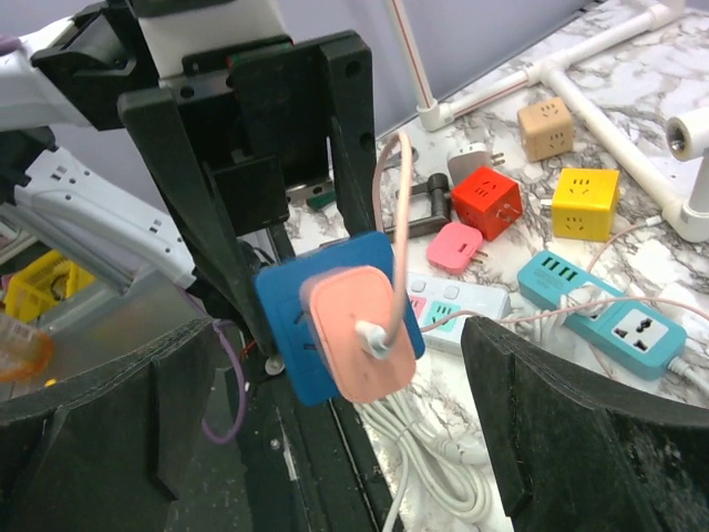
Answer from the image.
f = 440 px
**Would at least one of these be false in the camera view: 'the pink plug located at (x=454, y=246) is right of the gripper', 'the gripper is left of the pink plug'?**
No.

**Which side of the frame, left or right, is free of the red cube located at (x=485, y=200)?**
Left.

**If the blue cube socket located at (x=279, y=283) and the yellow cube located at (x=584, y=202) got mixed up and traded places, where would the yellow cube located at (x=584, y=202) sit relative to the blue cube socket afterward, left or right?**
Left.

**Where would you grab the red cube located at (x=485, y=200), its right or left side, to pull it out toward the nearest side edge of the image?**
Right.

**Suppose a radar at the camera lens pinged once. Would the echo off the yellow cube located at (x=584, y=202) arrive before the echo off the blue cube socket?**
No.

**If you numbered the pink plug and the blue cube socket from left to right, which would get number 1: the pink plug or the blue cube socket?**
The blue cube socket.

